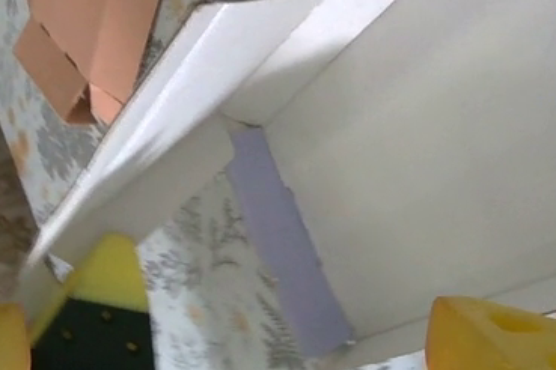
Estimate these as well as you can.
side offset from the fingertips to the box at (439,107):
Right: 94mm.
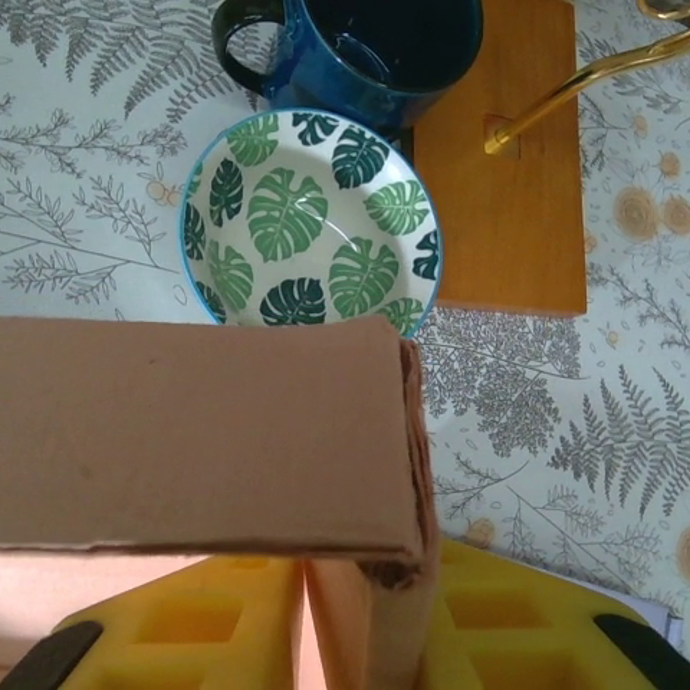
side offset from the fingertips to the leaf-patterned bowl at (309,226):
Left: 14mm.
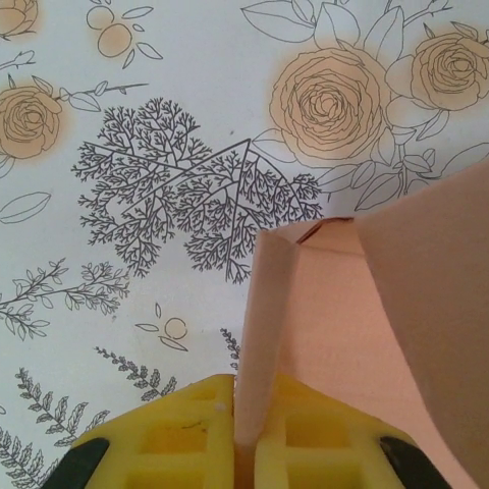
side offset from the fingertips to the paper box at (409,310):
Right: 51mm.
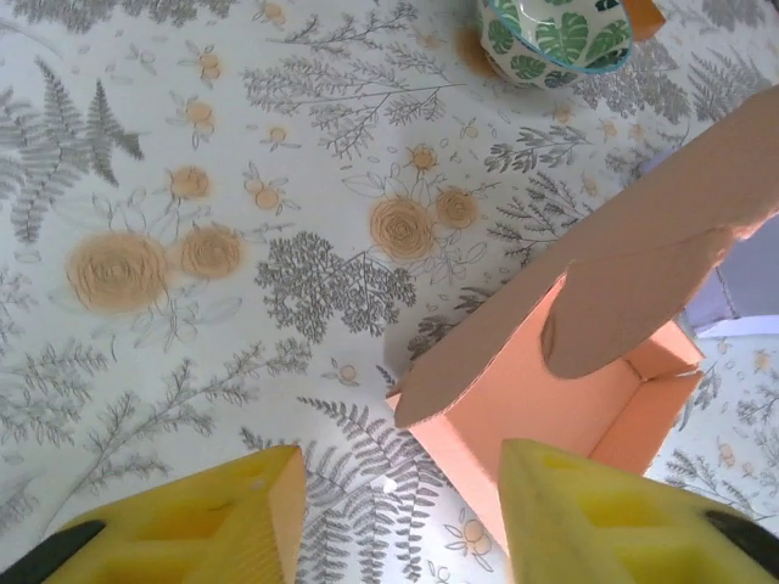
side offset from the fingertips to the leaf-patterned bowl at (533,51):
Right: 84mm.
